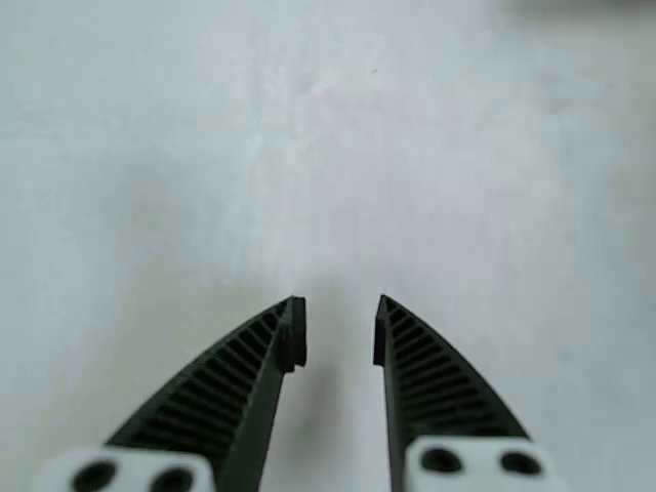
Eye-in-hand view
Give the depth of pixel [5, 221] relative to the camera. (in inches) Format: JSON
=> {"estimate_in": 8.0}
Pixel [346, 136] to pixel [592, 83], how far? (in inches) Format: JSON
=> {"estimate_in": 3.5}
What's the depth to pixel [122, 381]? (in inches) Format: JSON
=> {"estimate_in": 6.6}
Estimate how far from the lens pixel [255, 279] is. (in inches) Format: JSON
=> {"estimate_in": 6.7}
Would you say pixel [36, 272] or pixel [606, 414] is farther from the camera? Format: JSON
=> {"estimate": "pixel [36, 272]"}
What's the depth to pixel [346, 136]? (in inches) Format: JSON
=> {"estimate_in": 7.1}
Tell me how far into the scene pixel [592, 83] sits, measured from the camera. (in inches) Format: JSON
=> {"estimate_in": 6.5}
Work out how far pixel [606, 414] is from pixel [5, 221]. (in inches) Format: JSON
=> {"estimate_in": 9.4}
